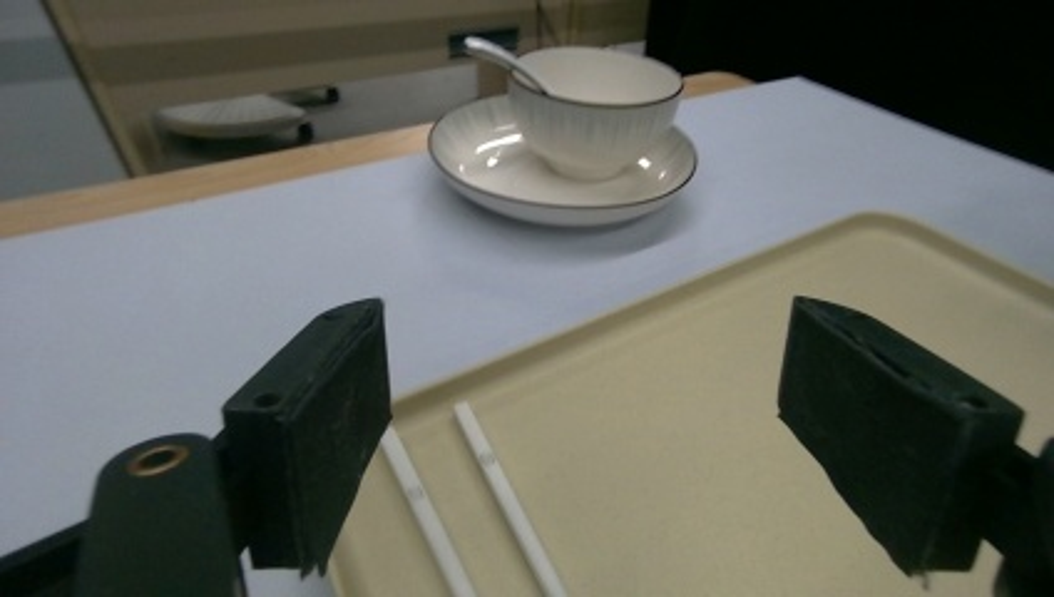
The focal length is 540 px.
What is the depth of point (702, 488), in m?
0.200
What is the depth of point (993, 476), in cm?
6.1
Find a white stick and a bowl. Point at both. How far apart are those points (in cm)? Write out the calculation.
White stick: at (518, 521), depth ≈ 18.5 cm
Bowl: at (590, 123), depth ≈ 31.1 cm
Gap in the image plane ≈ 18.2 cm
Depth gap = 31.1 − 18.5 = 12.6 cm
Straight-line distance = √(gap in the image plane² + depth gap²) = √(18.2² + 12.6²) = 22.1 cm
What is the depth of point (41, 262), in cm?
29.0
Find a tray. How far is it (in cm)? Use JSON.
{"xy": [682, 503], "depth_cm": 19.5}
